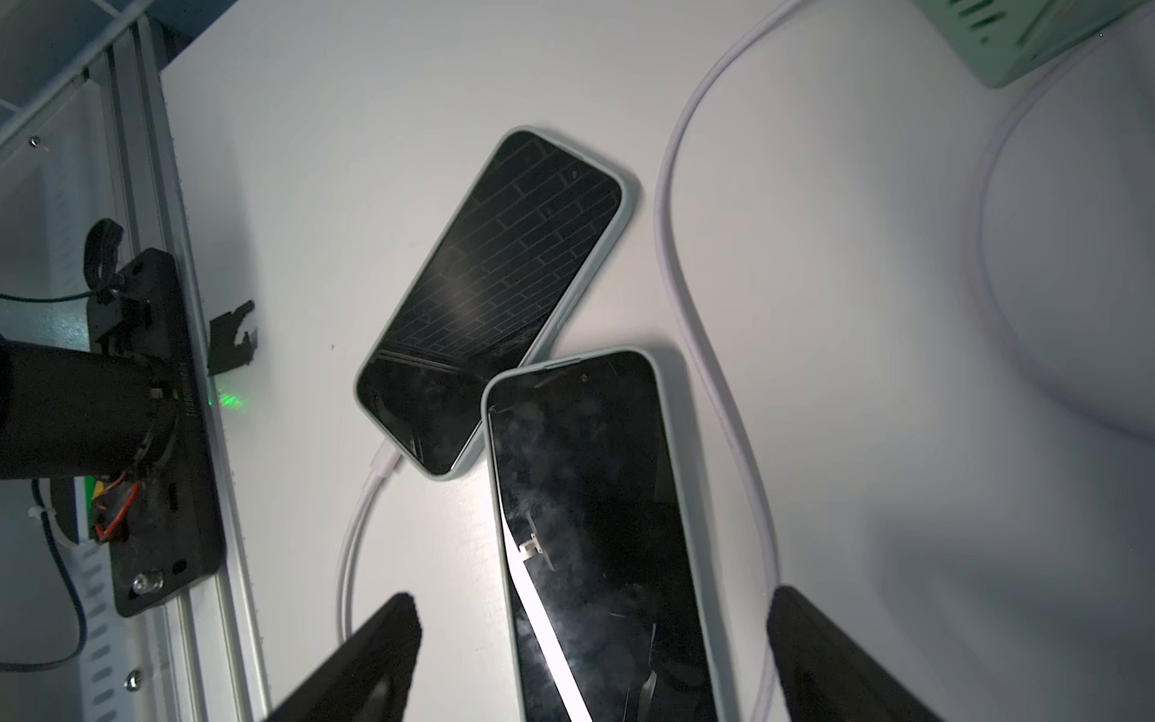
How far does the camera sit from the phone at x=539, y=221?
Answer: 0.185 metres
Check the length of the phone at x=539, y=221.
Answer: 0.153 metres
